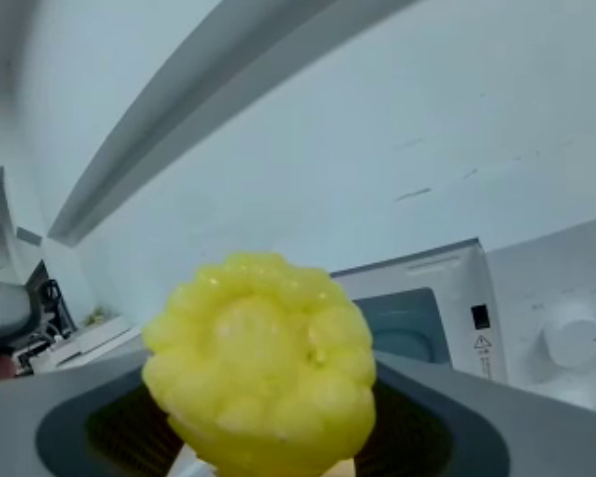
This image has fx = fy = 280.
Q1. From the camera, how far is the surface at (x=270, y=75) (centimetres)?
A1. 63.4

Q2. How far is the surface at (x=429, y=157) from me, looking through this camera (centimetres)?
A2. 52.1

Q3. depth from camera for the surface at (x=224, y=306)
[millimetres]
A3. 87

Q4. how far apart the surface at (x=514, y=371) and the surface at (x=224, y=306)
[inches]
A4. 8.8

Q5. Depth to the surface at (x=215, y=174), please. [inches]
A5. 32.5

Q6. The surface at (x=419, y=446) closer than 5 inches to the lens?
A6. yep

